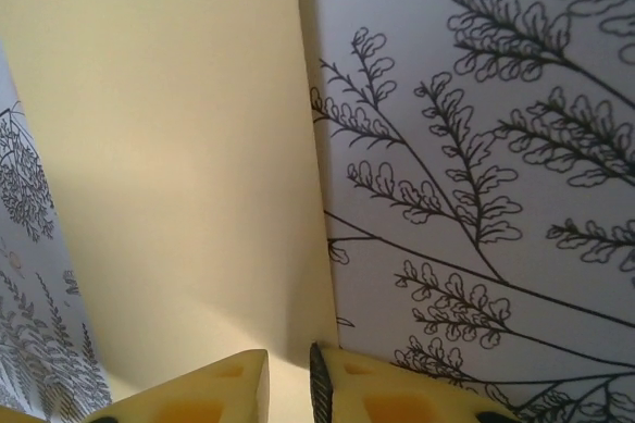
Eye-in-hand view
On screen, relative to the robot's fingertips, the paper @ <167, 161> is higher.
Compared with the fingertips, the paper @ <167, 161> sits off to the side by 1 in to the left.
